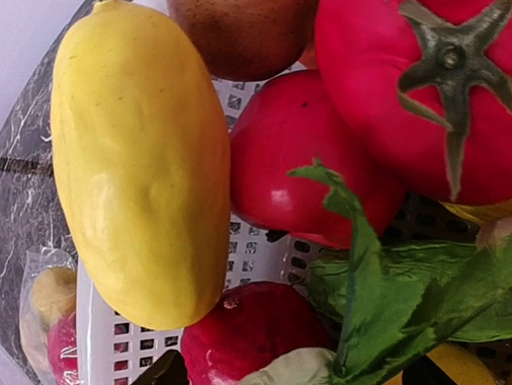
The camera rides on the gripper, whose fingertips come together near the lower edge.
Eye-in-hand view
TCP-closest the white basket at (x=117, y=349) or the green leaf at (x=392, y=326) ... the green leaf
distance camera to the food at (x=140, y=139) ... 3 inches
